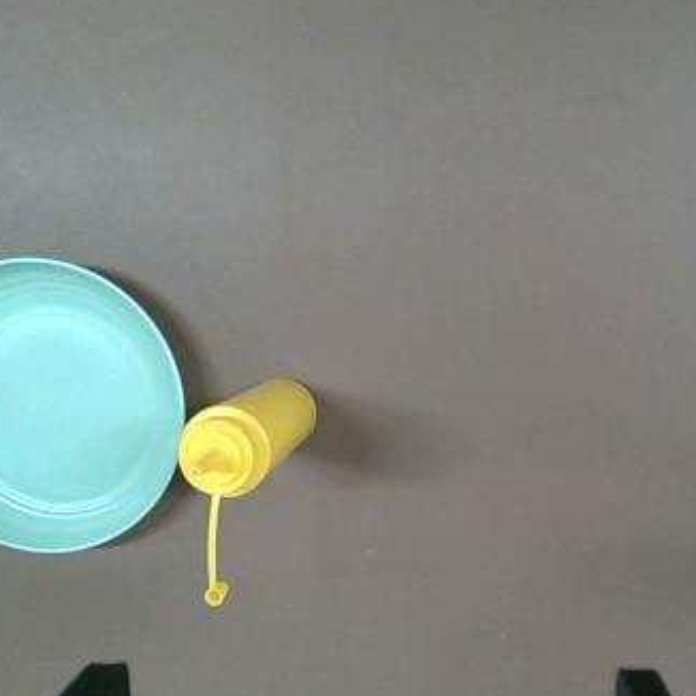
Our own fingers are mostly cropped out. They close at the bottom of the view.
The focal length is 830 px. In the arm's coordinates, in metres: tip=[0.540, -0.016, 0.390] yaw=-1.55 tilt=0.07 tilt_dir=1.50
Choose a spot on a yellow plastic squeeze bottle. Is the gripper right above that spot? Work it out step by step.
Yellow plastic squeeze bottle: pixel (242, 436)
Spot straight below the gripper: (452, 411)
Gap right in the picture ~ -0.099 m
Gap up in the picture ~ 0.009 m (as if seen from straight overhead; perspective puts the point's pixel below the landing spot)
Picture right, in the arm's axes = (cos(yaw), sin(yaw)) = (cos(-1.55), sin(-1.55)) = (0.021, -1.000)
Picture up, in the arm's axes = (-sin(yaw), cos(yaw)) = (1.000, 0.021)
Move = gap right * picture right + gap up * picture up = -0.099 * (0.021, -1.000) + 0.009 * (1.000, 0.021) = (0.007, 0.099) m
Goal = tip + move = (0.540, -0.016) + (0.007, 0.099) = (0.547, 0.083) m
Distance to move = sqrt(0.007**2 + 0.099**2) = 0.099 m
Lined up (within 0.02 m)? 0.099 >= 0.02, so no
